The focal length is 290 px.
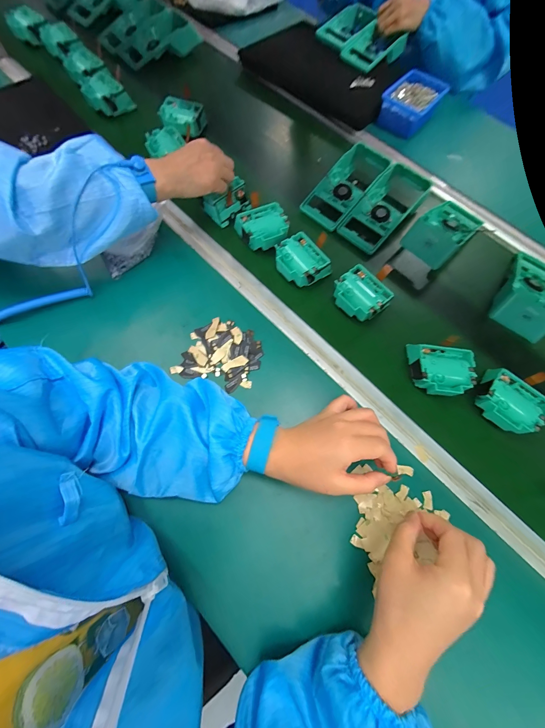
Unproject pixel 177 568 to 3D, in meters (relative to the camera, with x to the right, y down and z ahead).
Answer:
(-0.106, 0.229, 0.322)

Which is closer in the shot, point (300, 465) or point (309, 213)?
point (300, 465)

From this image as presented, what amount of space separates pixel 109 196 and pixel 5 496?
1.126ft

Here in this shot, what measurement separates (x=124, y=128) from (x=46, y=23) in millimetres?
332

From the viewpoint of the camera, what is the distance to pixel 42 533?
0.672 feet

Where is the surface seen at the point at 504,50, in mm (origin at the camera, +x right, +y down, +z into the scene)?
(565, -761, 697)

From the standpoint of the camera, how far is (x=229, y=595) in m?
0.317

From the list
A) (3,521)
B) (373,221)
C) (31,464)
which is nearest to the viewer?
(3,521)

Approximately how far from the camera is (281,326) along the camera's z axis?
0.435 m

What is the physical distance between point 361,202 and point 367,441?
439 mm

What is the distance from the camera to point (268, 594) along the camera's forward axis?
0.320m

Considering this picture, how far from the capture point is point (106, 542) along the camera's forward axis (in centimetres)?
24.8

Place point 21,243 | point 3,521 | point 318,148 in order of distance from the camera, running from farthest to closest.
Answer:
point 318,148
point 21,243
point 3,521

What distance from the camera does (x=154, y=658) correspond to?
21.7 centimetres

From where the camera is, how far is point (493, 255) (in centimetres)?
52.3

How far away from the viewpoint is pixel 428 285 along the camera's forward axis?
0.499 m

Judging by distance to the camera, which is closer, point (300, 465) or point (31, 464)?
point (31, 464)

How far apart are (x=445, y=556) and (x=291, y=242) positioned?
43.0 centimetres

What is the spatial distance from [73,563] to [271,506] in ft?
0.673

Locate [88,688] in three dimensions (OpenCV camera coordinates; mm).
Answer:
(-107, 188, 167)

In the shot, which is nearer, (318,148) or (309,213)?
(309,213)

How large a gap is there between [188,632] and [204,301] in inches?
15.21

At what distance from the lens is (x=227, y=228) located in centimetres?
51.4
